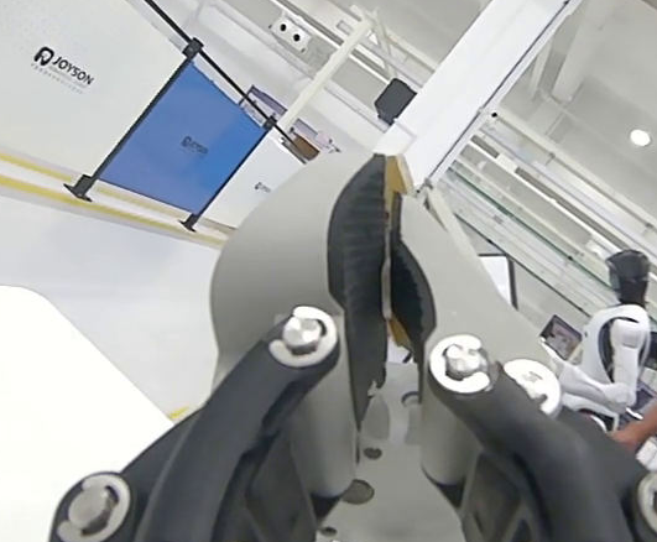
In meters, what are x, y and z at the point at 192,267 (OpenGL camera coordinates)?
(-0.851, 0.026, -3.878)

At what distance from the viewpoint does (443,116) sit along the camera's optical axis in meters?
3.801

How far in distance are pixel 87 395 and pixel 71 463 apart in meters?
0.111

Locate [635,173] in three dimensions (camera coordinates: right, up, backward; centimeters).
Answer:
(320.8, 100.0, -579.6)

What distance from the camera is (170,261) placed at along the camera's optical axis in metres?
3.639

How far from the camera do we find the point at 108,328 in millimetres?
2401

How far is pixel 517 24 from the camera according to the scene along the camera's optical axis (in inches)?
144.21

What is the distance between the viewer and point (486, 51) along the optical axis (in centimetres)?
372.3

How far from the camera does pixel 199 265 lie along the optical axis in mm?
4049

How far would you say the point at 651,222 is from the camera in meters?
5.764

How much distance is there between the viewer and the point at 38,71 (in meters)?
2.768

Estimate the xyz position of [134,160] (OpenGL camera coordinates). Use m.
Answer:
(-1.197, 0.688, -3.768)

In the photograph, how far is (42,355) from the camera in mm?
637
